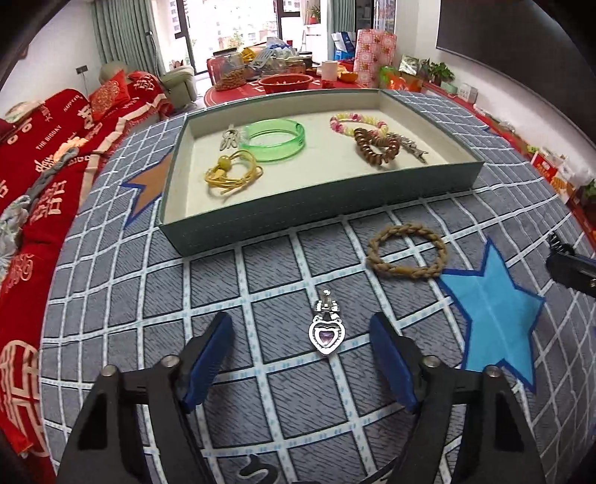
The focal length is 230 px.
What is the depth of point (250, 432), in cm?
8.8
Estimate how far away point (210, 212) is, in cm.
12.5
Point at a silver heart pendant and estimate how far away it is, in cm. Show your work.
Location: (327, 331)
Endpoints: (312, 319), (344, 326)
Size in pixels = sqrt((344 - 312)^2 + (326 - 319)^2) = 33 px
Physical size ≈ 1.8 cm
Distance from the camera = focal length * physical size / size in pixels = 230 * 1.8 / 33 = 12.5 cm
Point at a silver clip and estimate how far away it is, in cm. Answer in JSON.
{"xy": [408, 145], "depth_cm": 21.3}
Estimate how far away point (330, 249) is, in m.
0.148
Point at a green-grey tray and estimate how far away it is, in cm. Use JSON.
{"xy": [324, 190], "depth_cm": 13.8}
